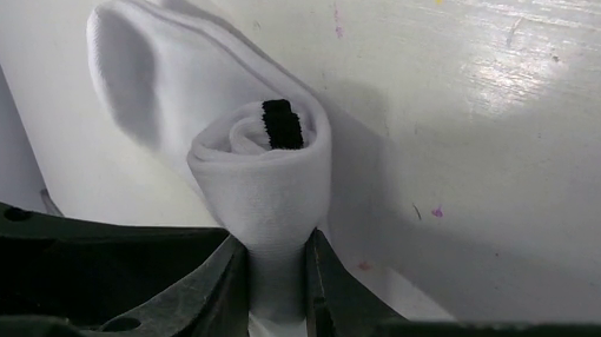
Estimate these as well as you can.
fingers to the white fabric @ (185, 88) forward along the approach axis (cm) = 6.5
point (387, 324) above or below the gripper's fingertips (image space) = below
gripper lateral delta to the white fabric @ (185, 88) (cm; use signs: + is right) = -3.9
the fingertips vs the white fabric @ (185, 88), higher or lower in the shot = lower
